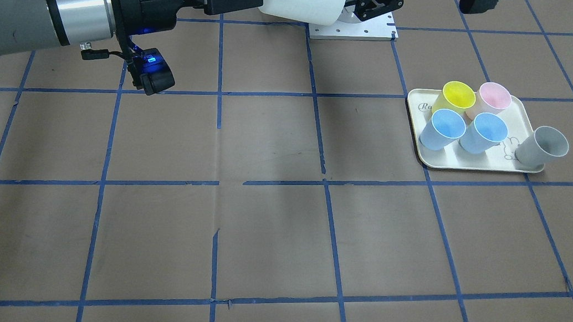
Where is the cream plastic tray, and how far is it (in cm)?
(503, 157), 91.1 cm
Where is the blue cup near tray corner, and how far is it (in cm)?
(444, 126), 90.6 cm
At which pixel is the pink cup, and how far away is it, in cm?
(492, 97), 94.3 cm
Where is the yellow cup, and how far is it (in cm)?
(455, 95), 94.2 cm
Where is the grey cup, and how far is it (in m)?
(546, 143), 0.883 m
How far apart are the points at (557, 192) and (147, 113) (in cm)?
96.3
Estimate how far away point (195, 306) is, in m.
0.725
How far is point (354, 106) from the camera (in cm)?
96.9
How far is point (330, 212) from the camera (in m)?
0.832
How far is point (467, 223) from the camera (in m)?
0.832
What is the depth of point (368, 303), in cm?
74.3
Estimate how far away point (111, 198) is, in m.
0.825
